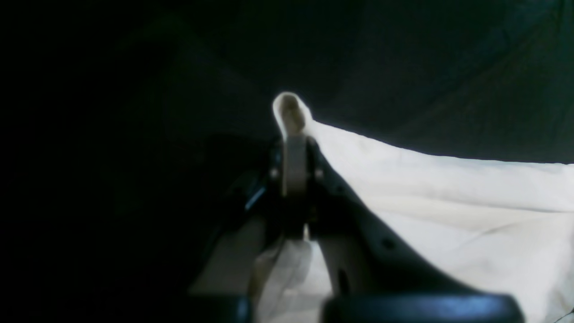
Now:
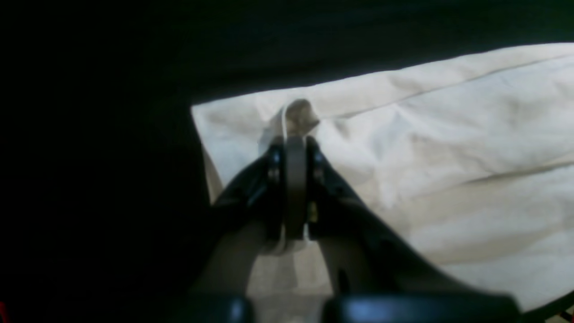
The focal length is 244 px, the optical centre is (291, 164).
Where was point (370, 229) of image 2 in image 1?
on the gripper
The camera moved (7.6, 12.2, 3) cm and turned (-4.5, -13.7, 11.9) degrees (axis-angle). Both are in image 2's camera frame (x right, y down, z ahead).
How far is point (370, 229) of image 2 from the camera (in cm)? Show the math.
Same point in image 1: it moves with the camera, so can't triangulate
Depth ≈ 6.7 cm
